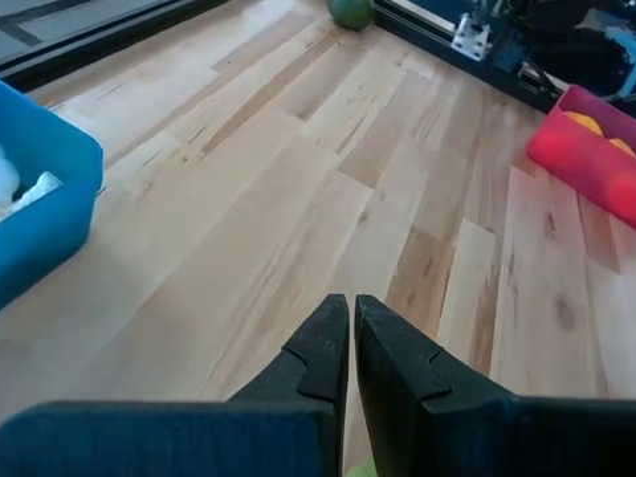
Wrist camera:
farther from camera: pixel <105, 23> than pixel <9, 237>? (yes/no)
Answer:
yes
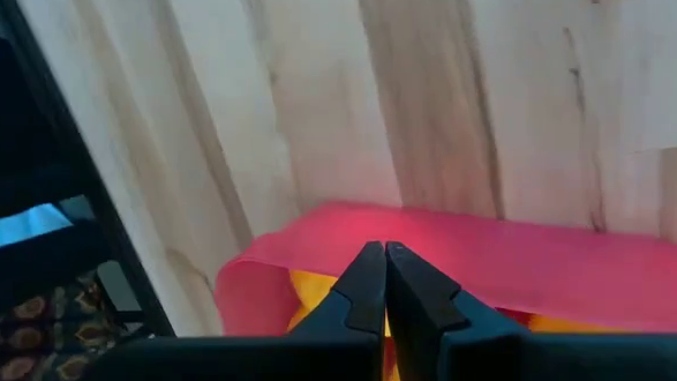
farther from camera: pixel <570, 8> than pixel <21, 92>? (yes/no)
Answer:
no
